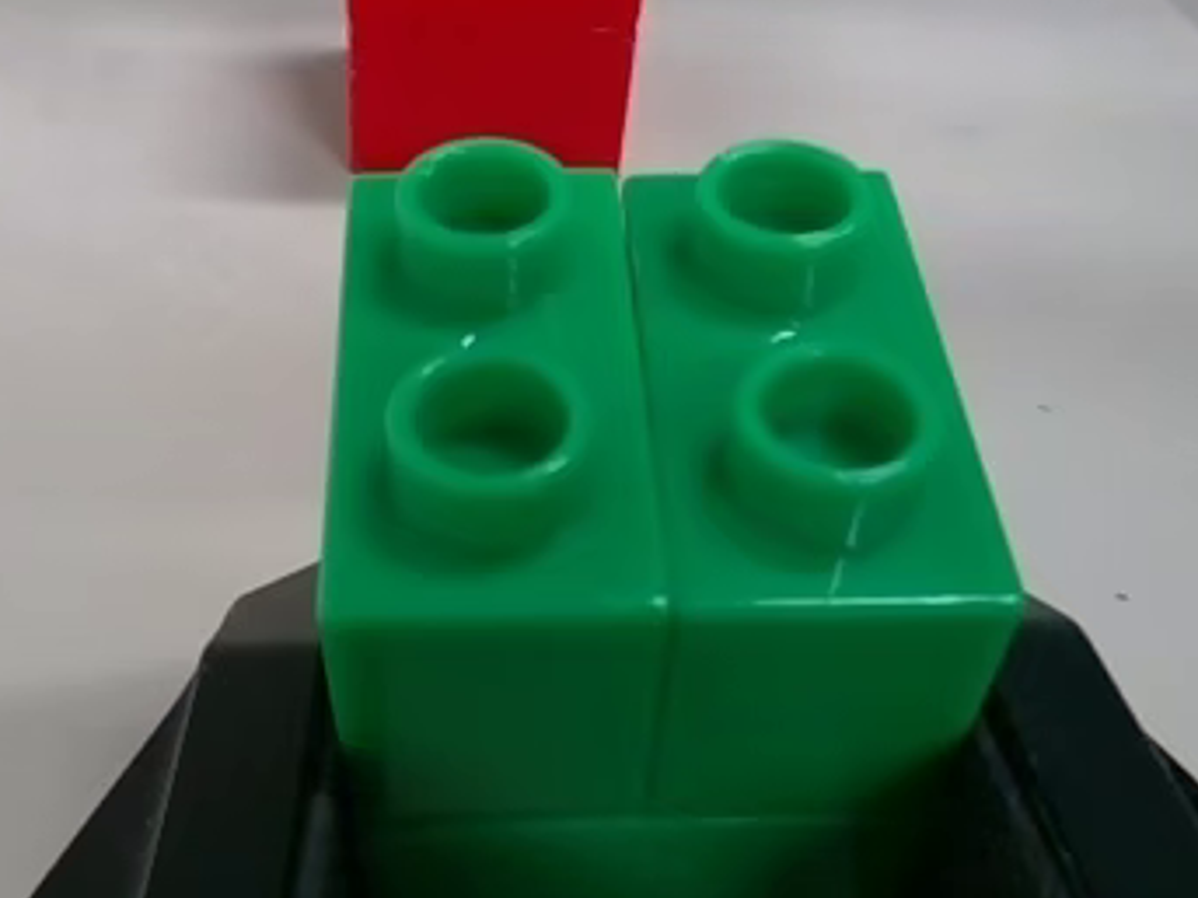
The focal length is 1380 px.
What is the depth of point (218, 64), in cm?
14.3
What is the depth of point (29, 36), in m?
0.145
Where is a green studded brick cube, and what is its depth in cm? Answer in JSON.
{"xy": [490, 613], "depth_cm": 6.0}
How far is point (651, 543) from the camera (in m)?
0.061
